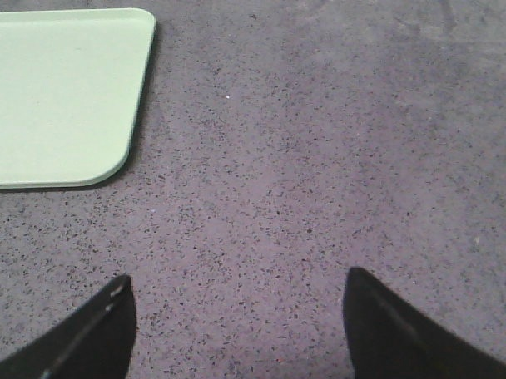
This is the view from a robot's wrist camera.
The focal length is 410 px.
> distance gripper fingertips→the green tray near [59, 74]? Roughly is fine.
0.38 meters
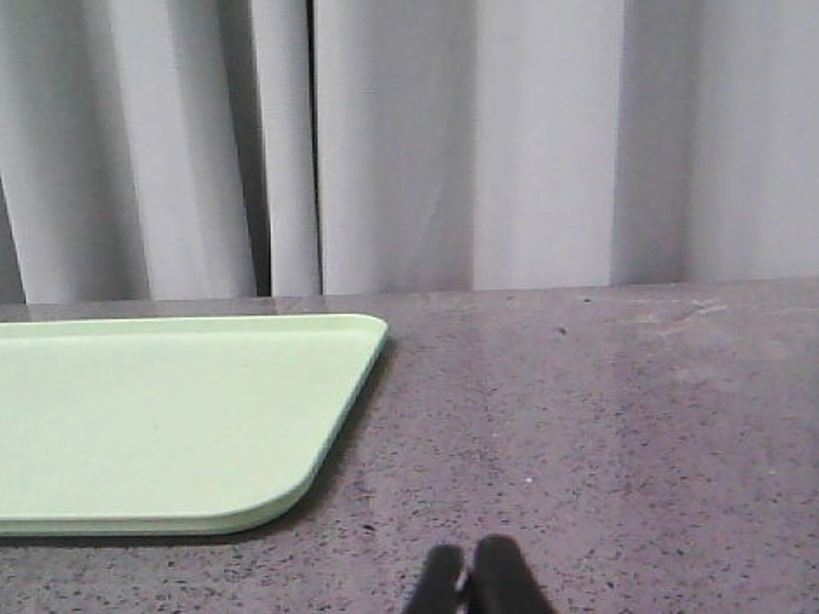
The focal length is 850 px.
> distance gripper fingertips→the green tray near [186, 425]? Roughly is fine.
0.35 meters
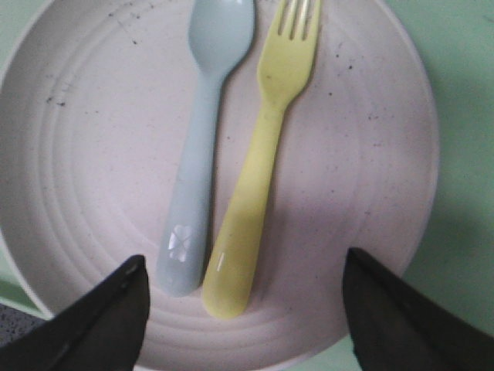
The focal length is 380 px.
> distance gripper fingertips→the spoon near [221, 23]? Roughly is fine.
0.12 meters
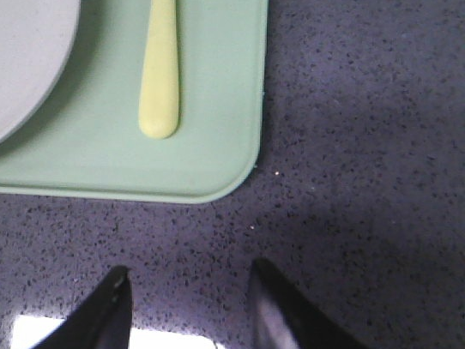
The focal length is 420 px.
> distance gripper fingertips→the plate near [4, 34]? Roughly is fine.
0.21 meters
